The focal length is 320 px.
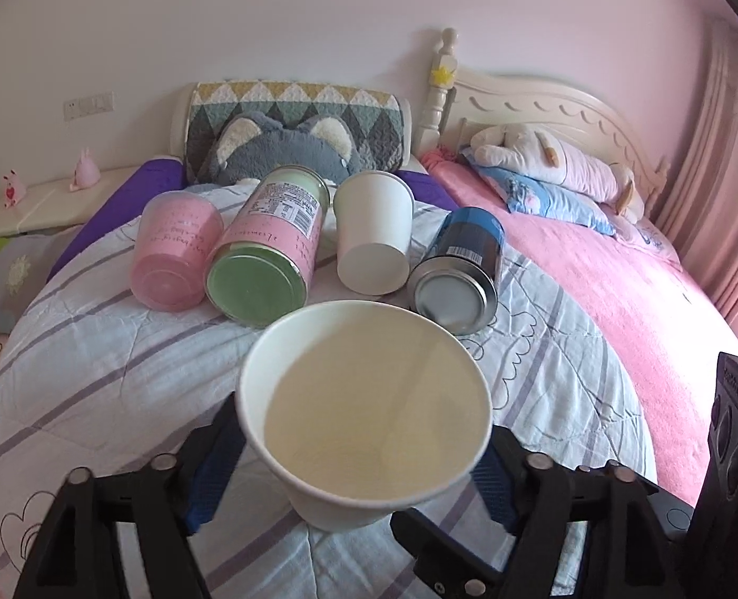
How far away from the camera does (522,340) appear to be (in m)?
0.24

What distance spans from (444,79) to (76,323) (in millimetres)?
1167

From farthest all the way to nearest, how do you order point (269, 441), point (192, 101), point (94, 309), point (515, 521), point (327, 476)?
point (192, 101), point (94, 309), point (327, 476), point (269, 441), point (515, 521)

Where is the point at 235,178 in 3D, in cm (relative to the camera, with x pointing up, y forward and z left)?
(31.0, 73.5, 33.3)

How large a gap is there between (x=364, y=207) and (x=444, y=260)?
7.6 centimetres

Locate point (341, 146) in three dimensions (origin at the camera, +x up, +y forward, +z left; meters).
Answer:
(0.418, 0.812, 0.069)

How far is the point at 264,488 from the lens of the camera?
12.7 centimetres

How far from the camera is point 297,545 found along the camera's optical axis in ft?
0.36

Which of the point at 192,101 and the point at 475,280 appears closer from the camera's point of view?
the point at 475,280

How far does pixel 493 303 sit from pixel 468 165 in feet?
3.52

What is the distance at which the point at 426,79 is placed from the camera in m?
0.96

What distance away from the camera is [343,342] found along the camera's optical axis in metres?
0.12

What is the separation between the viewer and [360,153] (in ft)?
2.96

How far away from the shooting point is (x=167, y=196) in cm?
19.6

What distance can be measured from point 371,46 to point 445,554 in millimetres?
1219

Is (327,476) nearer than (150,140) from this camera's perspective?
Yes

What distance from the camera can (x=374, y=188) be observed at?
250mm
